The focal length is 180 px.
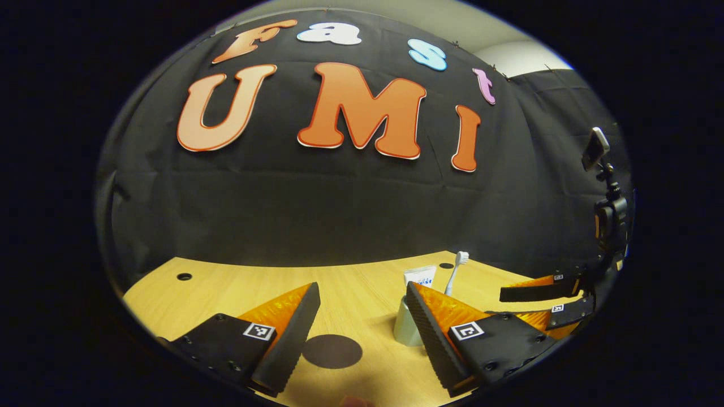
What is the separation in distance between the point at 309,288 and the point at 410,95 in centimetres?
63.6

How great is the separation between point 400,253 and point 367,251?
0.429ft

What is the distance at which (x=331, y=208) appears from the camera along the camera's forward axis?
491 millimetres

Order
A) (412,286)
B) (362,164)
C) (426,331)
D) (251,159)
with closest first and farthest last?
(426,331) < (412,286) < (251,159) < (362,164)

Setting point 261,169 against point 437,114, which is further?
point 437,114

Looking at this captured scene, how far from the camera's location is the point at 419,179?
56.6 centimetres

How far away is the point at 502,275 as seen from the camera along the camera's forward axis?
484 mm

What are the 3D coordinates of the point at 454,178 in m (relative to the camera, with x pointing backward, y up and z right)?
(-0.612, 0.117, 0.351)

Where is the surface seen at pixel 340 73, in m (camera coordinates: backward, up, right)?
(-0.393, 0.446, -0.064)

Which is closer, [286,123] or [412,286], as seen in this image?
[412,286]

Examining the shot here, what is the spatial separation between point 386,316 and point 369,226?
0.307 metres

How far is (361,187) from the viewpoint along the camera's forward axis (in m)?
0.506

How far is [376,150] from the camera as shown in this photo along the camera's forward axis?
49.2cm

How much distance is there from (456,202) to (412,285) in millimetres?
622

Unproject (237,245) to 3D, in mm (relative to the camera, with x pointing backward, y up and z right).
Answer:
(-424, -133, -367)

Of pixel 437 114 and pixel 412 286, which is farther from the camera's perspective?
pixel 437 114

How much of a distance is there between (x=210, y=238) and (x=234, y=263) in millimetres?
119

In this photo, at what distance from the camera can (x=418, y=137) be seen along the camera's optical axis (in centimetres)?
52.4

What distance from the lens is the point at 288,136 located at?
405 millimetres

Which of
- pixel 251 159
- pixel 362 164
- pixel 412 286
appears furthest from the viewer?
pixel 362 164

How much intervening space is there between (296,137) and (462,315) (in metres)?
0.494

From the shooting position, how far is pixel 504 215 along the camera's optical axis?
788 mm

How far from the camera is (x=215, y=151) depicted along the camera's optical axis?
13.54 inches
